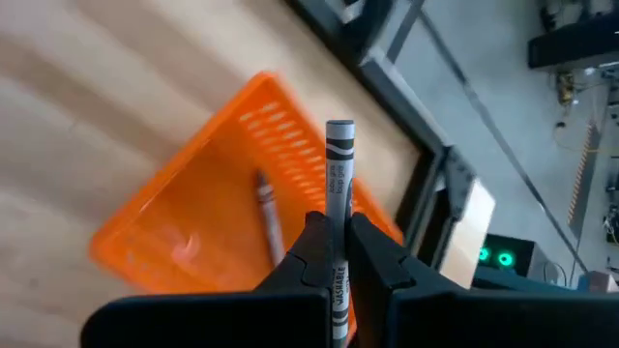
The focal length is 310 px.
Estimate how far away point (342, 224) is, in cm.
9.7
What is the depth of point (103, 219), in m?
0.166
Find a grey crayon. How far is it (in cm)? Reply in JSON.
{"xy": [338, 184], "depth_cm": 9.6}
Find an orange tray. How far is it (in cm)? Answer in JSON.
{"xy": [209, 188], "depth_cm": 19.7}
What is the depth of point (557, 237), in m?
3.249
